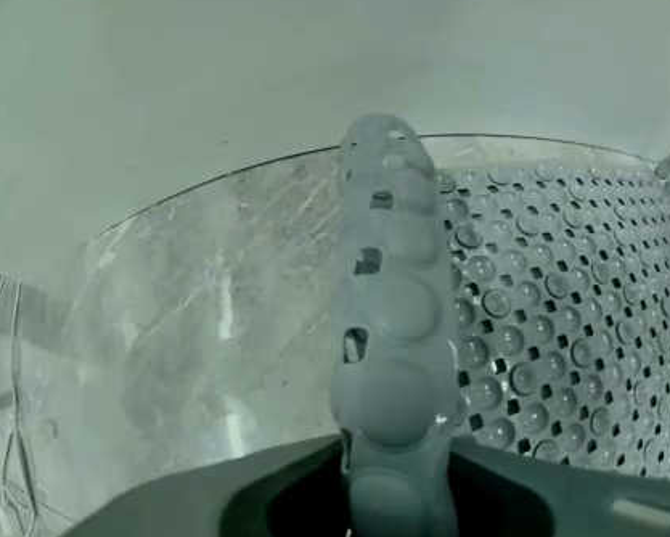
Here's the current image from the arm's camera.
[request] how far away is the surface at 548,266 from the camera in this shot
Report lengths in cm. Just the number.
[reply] 13.1
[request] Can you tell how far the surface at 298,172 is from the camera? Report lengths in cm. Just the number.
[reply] 22.3
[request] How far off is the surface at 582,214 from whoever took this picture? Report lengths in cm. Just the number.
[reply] 14.0
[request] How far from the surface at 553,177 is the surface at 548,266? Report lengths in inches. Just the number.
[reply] 3.7
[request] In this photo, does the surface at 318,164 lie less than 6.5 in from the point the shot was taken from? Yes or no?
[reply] no
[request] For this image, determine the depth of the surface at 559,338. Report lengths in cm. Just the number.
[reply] 11.2
